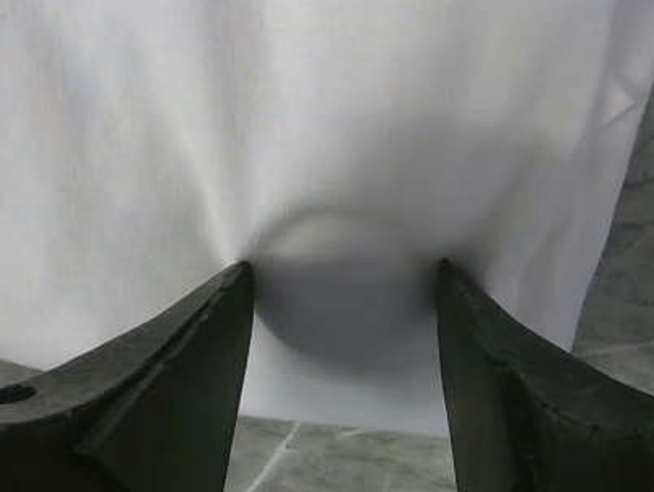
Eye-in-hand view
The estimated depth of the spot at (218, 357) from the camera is 119 millimeters.
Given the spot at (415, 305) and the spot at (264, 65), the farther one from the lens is the spot at (415, 305).
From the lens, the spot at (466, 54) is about 113 millimeters away.
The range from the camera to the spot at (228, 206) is 145 millimeters.
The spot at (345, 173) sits 130 millimeters from the camera.
